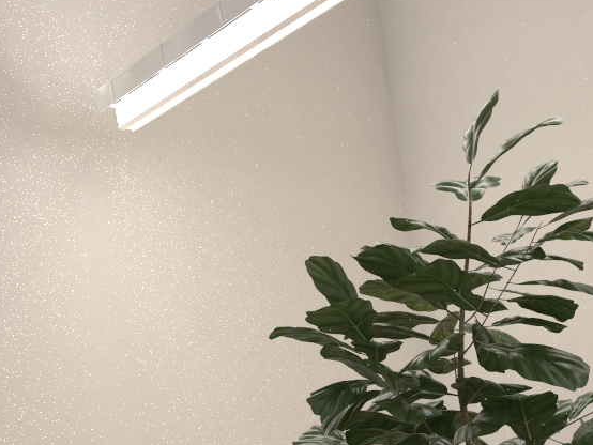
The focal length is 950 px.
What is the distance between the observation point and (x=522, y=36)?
3.84 meters

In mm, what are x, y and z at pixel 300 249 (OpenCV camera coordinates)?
(15, 113, 3906)

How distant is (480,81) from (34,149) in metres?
1.85

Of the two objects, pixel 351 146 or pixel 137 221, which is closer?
pixel 137 221

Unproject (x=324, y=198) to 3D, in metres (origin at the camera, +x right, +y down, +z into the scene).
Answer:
(0.12, -0.10, 4.05)

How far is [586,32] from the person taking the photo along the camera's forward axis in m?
3.62

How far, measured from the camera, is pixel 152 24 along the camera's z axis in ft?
12.1

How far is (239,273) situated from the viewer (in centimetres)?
369

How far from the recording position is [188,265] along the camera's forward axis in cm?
356

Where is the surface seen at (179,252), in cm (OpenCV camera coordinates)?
(-44, 11, 355)

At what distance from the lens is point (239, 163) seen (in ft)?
12.5

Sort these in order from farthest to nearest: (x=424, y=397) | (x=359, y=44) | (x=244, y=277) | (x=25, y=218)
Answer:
(x=359, y=44) > (x=244, y=277) > (x=25, y=218) > (x=424, y=397)

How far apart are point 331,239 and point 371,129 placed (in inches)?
23.4

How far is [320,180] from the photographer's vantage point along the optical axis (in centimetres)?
406

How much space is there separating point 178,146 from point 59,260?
0.69 meters

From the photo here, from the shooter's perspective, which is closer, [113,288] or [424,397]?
[424,397]

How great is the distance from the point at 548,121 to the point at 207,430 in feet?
8.46

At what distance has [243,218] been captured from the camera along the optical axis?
148 inches

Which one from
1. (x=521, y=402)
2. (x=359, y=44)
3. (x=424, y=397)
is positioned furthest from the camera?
(x=359, y=44)

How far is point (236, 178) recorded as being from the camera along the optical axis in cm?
379

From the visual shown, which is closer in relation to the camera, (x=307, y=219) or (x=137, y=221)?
(x=137, y=221)

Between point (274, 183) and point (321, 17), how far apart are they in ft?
2.80

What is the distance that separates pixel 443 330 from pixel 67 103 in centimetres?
237
